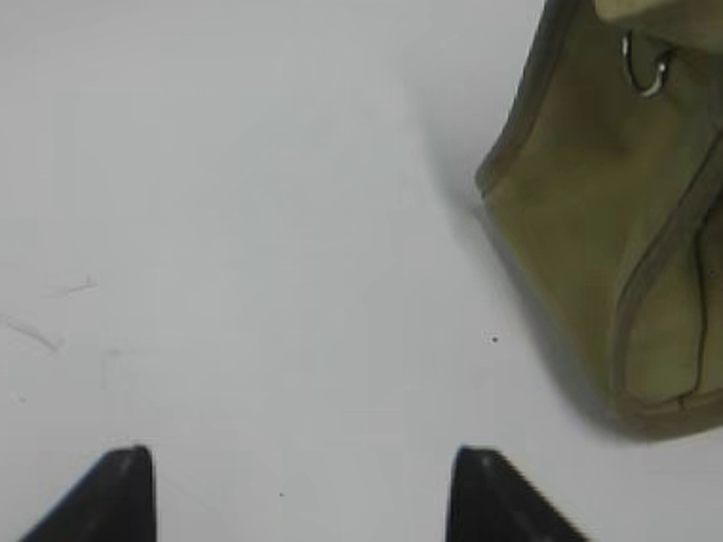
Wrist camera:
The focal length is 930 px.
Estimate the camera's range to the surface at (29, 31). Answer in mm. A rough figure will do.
581 mm

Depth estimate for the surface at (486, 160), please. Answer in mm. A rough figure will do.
448 mm

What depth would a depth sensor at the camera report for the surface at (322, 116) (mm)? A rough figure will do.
532 mm

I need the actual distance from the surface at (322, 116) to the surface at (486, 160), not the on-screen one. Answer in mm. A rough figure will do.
122 mm

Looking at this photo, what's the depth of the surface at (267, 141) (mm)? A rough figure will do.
517 mm

